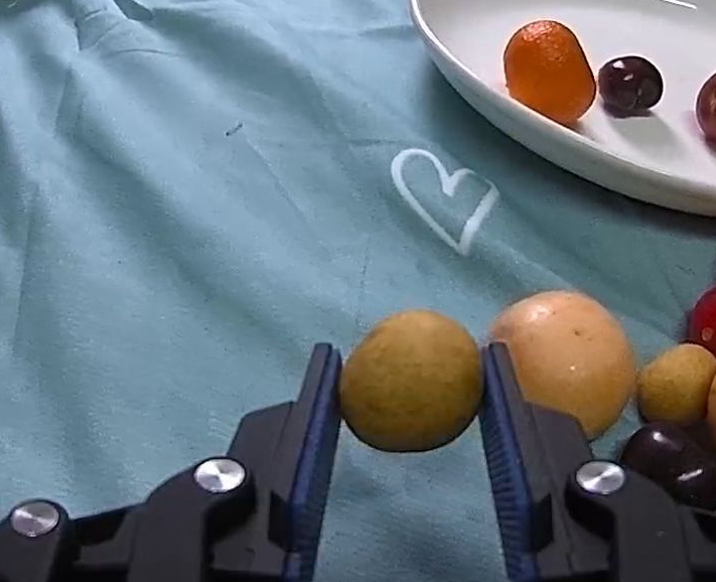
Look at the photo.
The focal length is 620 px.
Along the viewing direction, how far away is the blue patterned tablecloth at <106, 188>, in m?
0.223 meters
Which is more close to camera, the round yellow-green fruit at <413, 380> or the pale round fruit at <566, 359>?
the round yellow-green fruit
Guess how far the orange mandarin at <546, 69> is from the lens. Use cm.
22.9 centimeters
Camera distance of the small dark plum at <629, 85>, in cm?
25.2 centimeters
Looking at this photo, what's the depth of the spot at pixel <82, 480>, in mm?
155 millimeters
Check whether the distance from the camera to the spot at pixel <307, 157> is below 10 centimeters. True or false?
false
